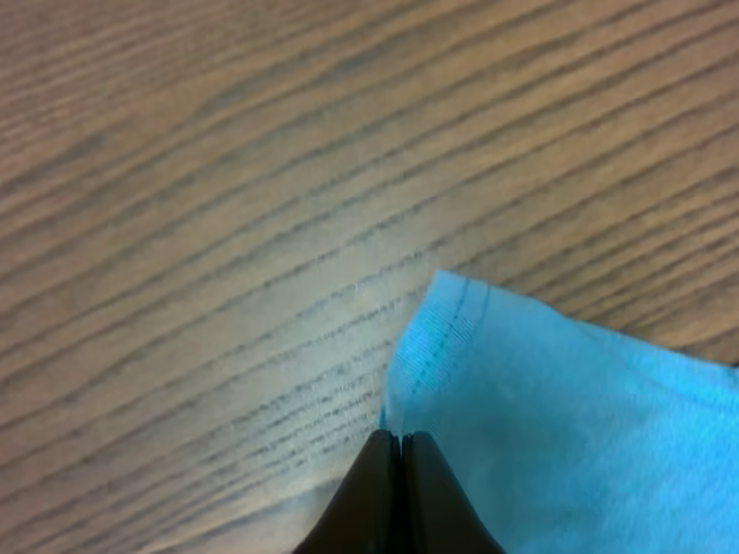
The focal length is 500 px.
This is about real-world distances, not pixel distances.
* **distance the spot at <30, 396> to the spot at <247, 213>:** 79 millimeters.
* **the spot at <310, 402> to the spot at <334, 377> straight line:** 9 millimeters.
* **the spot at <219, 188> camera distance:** 152 millimeters.
